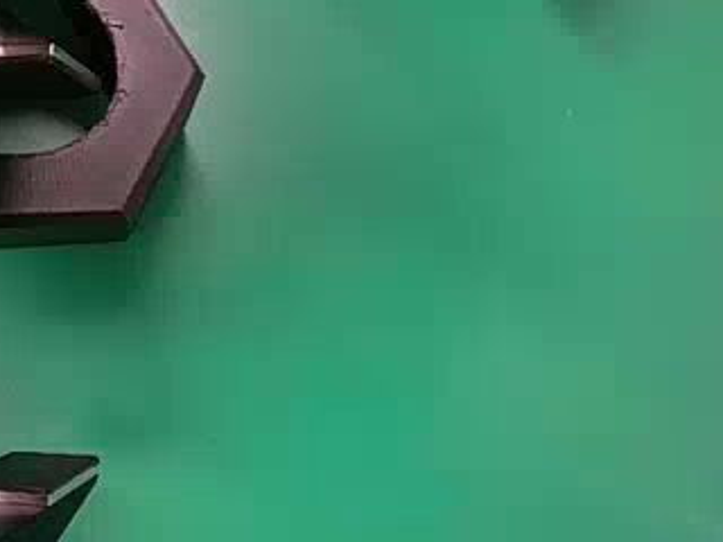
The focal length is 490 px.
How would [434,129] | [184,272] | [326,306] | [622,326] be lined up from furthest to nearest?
[622,326] → [434,129] → [326,306] → [184,272]

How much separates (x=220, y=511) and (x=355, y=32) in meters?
0.214

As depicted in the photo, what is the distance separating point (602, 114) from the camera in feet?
0.992

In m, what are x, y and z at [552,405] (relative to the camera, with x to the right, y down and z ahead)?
(0.104, 0.074, 0.270)

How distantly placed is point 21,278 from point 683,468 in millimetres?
379

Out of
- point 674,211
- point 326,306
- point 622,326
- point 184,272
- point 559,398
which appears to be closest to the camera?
point 184,272

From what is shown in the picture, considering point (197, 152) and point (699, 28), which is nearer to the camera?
point (197, 152)

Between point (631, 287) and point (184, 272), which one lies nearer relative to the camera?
point (184, 272)

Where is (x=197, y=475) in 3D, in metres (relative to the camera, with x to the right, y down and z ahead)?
(-0.062, 0.078, 0.181)

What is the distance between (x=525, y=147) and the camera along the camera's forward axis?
0.271 meters

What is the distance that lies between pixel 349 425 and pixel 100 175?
0.469 feet

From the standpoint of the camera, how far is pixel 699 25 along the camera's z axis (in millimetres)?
353

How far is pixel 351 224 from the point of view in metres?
0.218

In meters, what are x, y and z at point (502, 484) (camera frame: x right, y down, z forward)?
(0.072, 0.110, 0.252)

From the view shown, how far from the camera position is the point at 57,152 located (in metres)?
0.121

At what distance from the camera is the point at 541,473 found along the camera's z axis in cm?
26.4

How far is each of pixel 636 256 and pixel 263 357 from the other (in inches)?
9.51

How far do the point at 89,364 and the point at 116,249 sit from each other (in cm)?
4.2

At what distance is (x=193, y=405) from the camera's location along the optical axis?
0.182m

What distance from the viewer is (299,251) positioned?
20.6 cm

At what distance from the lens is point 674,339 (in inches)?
12.64

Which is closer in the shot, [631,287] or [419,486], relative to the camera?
[419,486]

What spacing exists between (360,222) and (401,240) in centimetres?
2.3
